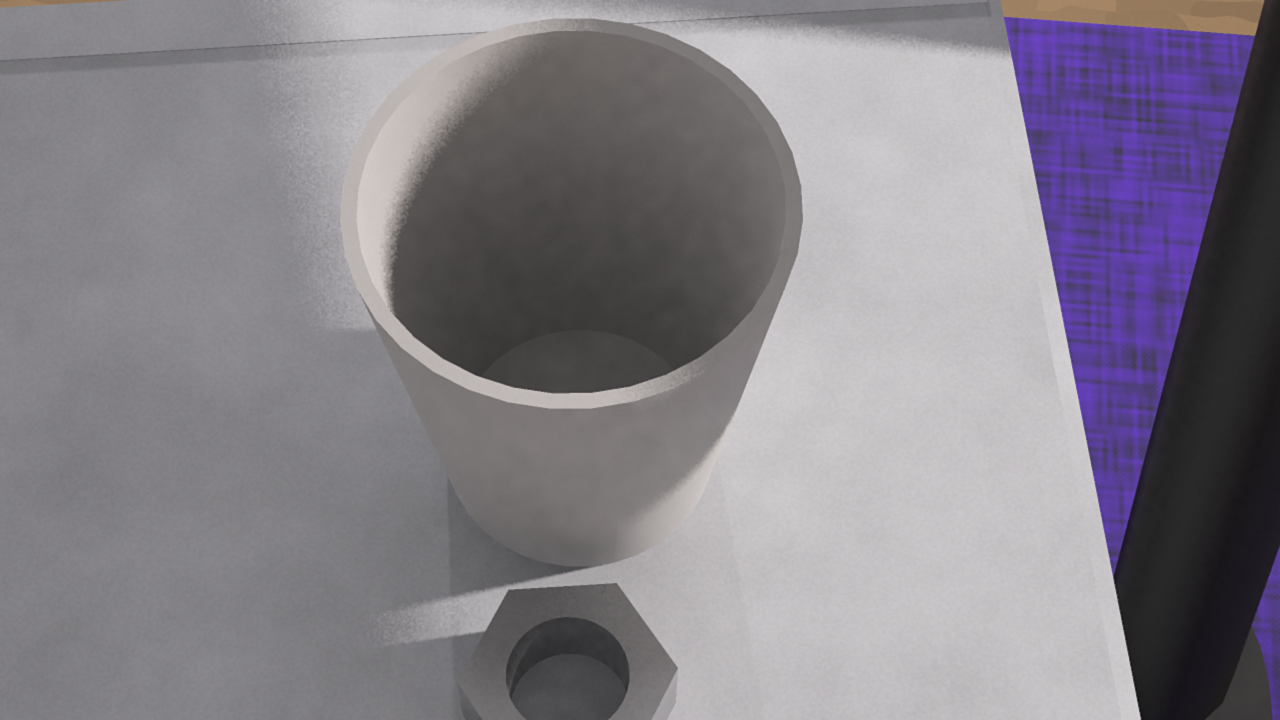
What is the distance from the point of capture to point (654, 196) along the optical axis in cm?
46.4

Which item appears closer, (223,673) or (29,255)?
(223,673)

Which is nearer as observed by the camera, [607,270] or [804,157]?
[607,270]

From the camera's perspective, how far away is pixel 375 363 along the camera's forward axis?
507 millimetres

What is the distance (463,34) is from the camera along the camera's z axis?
1.809 ft

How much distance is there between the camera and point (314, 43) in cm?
55.0

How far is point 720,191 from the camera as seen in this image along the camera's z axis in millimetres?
446

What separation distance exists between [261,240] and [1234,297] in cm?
26.7

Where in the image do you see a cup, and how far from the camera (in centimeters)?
(573,272), 49.0 centimeters

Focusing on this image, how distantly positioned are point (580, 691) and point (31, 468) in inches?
5.19

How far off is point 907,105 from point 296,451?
16.9 centimetres

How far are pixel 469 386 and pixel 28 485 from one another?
145 mm

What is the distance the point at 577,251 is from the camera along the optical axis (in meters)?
0.484

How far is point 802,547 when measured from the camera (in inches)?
19.14

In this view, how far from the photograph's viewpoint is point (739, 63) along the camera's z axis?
548mm

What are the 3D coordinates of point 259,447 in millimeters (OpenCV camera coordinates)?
(-84, 19, 497)

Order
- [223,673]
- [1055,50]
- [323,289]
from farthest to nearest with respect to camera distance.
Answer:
[1055,50] > [323,289] > [223,673]

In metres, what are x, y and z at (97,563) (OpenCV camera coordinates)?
(-0.117, 0.044, 0.483)
